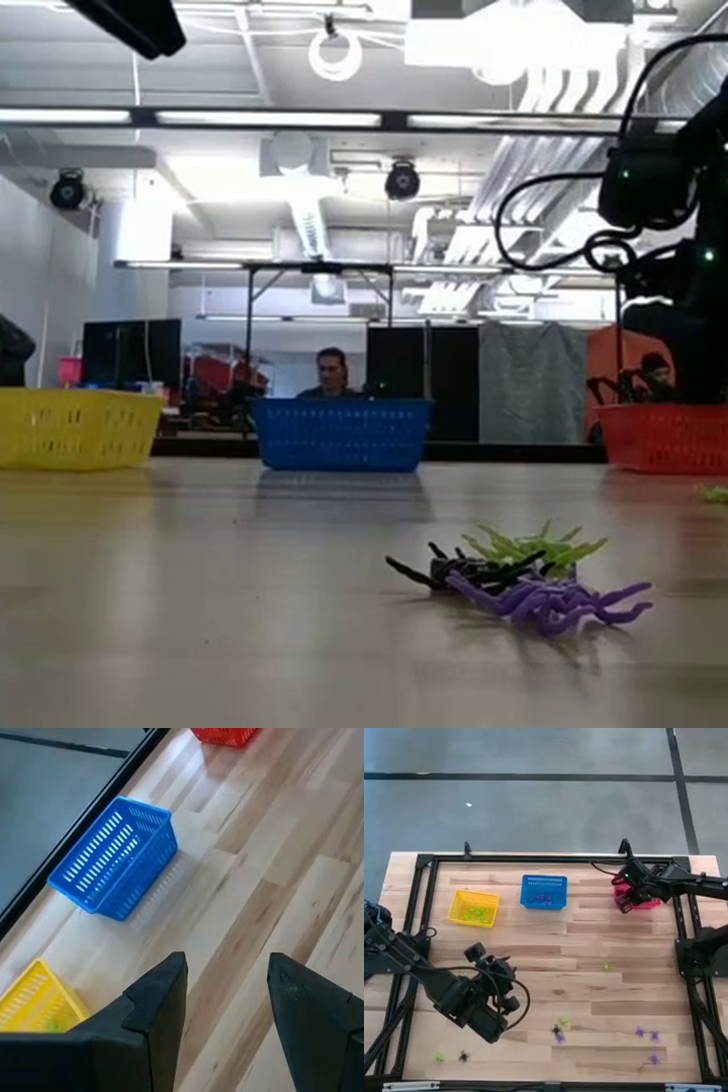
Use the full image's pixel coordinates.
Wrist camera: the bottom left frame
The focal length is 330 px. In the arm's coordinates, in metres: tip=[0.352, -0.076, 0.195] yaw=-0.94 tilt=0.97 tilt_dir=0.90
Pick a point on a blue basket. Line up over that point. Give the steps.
Blue basket: pixel (117, 860)
Going straight down, the gripper lands at: (302, 1059)
Offset right in the picture ≈ -0.218 m
Offset up in the picture ≈ 0.276 m
Picture right, in the arm's axes = (cos(yaw), sin(yaw)) = (cos(-0.94), sin(-0.94)) = (0.590, -0.808)
Picture up, in the arm's axes = (-sin(yaw), cos(yaw)) = (0.808, 0.590)
Move = offset right · picture right + offset up · picture up = -0.218 · (0.590, -0.808) + 0.276 · (0.808, 0.590) = (0.094, 0.339) m
Target = tip + move = (0.352, -0.076) + (0.094, 0.339) = (0.446, 0.263) m
Length of the move = √(0.094² + 0.339²) = 0.352 m
Lined up before the move (within 0.02 m)? 0.352 ≥ 0.02, so no
